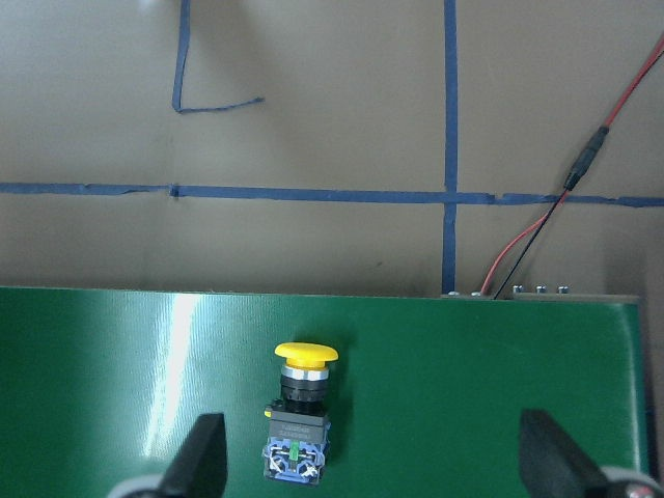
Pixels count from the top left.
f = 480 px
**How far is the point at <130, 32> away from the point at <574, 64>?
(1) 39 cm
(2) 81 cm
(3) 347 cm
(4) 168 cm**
(1)

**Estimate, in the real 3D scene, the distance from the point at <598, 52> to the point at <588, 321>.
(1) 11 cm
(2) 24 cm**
(2)

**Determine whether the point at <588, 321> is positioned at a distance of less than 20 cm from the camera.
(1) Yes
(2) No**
(2)

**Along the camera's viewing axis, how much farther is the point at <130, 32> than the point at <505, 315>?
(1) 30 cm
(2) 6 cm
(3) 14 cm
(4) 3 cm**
(3)

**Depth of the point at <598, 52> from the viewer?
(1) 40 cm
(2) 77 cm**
(1)

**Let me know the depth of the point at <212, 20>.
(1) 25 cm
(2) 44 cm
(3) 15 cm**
(2)

